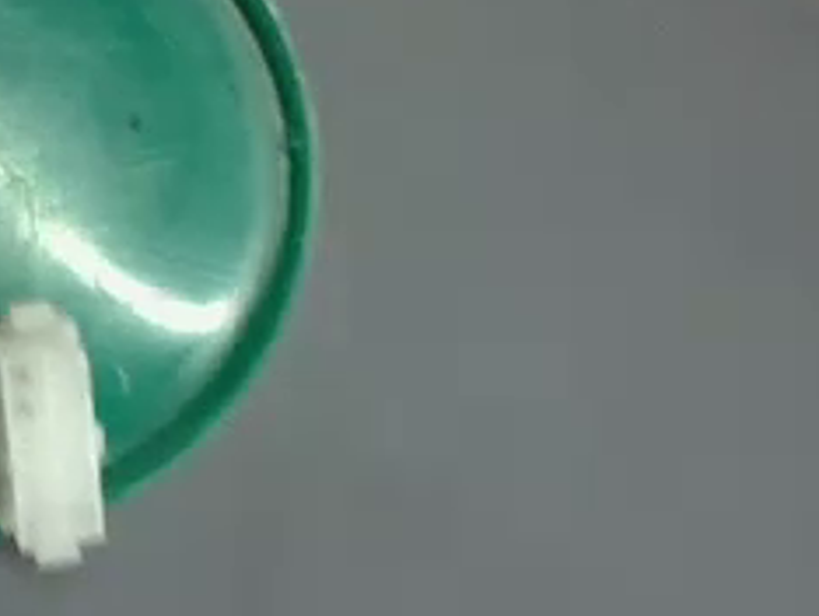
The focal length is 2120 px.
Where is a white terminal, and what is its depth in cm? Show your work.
Pixel: (33, 372)
Endpoints: (26, 302), (59, 566)
Size in pixels = √((59 - 26)² + (566 - 302)²) = 266 px
True size ≈ 3.3 cm
Distance = focal length · true size / size in pixels = 2120 · 3.3 / 266 = 26.3 cm
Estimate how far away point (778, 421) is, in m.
0.293
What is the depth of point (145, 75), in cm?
27.1
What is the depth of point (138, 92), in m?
0.271
